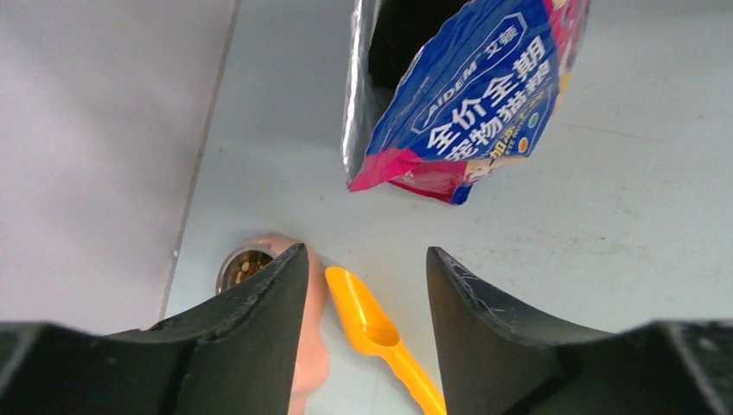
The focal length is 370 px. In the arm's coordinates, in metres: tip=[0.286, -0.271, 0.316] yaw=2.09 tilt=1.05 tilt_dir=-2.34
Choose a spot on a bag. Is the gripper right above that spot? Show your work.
Bag: pixel (462, 65)
Where the gripper would land: (480, 248)
Offset right in the picture ~ 0.034 m (measured in the arm's xy plane; from this camera angle, the point appears left of the landing spot)
Offset up in the picture ~ 0.089 m
Picture right, in the arm's axes = (cos(yaw), sin(yaw)) = (cos(2.09), sin(2.09)) = (-0.496, 0.868)
Picture up, in the arm's axes = (-sin(yaw), cos(yaw)) = (-0.868, -0.496)
Move = offset right * picture right + offset up * picture up = 0.034 * (-0.496, 0.868) + 0.089 * (-0.868, -0.496) = (-0.094, -0.015) m
Goal = tip + move = (0.286, -0.271) + (-0.094, -0.015) = (0.192, -0.286) m
Length of the move = sqrt((-0.094)**2 + (-0.015)**2) = 0.095 m
Lined up (within 0.02 m)? 0.095 >= 0.02, so no
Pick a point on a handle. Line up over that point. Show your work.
Handle: pixel (408, 371)
Where the gripper would land: (480, 248)
Offset right in the picture ~ -0.078 m
Offset up in the picture ~ -0.137 m
Picture right, in the arm's axes = (cos(yaw), sin(yaw)) = (cos(2.09), sin(2.09)) = (-0.496, 0.868)
Picture up, in the arm's axes = (-sin(yaw), cos(yaw)) = (-0.868, -0.496)
Move = offset right * picture right + offset up * picture up = -0.078 * (-0.496, 0.868) + (-0.137) * (-0.868, -0.496) = (0.158, 0.000) m
Goal = tip + move = (0.286, -0.271) + (0.158, 0.000) = (0.444, -0.271) m
Length of the move = sqrt(0.158**2 + 0.000**2) = 0.158 m
Lined up already (within 0.02 m)? 0.158 >= 0.02, so no
